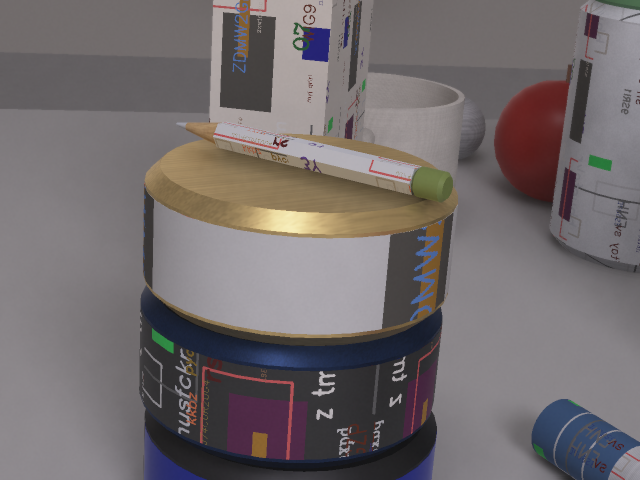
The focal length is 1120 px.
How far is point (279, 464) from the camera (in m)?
0.287
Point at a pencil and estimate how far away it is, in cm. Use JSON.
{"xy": [327, 159], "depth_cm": 29.4}
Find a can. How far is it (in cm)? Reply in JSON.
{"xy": [292, 247], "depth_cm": 26.6}
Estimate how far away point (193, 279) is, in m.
0.277
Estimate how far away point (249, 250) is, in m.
0.268
